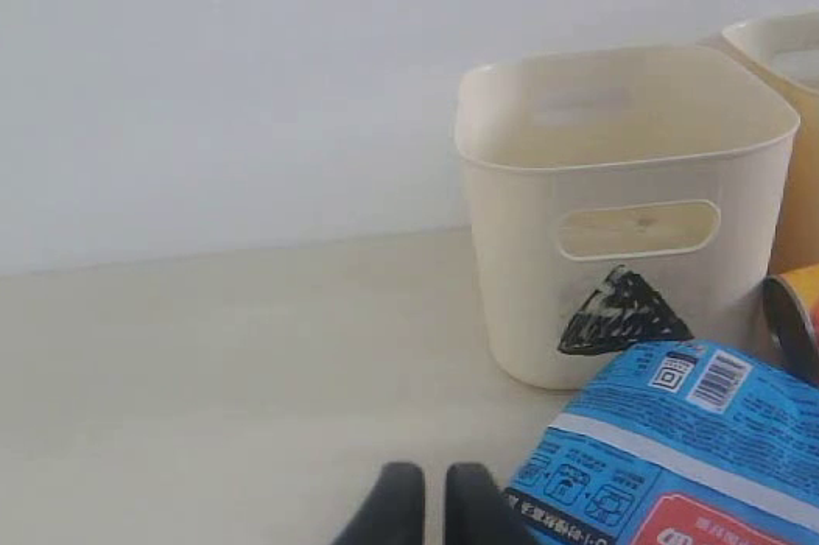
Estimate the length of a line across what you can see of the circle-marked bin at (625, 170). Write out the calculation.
Real size ≈ 15.4 cm
Opposite edges: (473, 236), (782, 184)
Apparent size = √((782 - 473)² + (236 - 184)²) = 313 px
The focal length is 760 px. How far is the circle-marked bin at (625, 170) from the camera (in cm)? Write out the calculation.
Distance = focal length · real size / apparent size = 760 · 15.4 / 313 = 37.4 cm
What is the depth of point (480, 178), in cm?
38.7
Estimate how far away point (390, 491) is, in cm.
10.7
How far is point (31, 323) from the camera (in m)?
0.621
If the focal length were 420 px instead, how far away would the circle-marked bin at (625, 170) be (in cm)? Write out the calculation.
Distance = focal length · real size / apparent size = 420 · 15.4 / 313 = 20.7 cm
